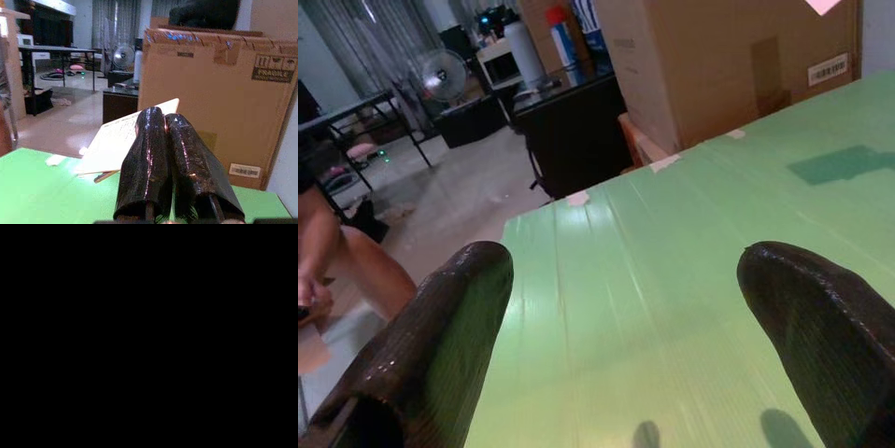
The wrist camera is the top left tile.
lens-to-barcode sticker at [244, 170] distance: 47.3 centimeters
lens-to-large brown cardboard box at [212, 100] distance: 44.2 centimeters
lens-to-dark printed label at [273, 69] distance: 40.7 centimeters
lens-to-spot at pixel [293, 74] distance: 40.4 centimeters
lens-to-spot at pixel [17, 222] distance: 30.5 centimeters
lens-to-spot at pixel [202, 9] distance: 95.4 centimeters
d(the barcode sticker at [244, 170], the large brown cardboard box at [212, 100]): 18.7 centimeters
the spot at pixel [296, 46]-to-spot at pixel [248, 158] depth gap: 7.3 centimeters
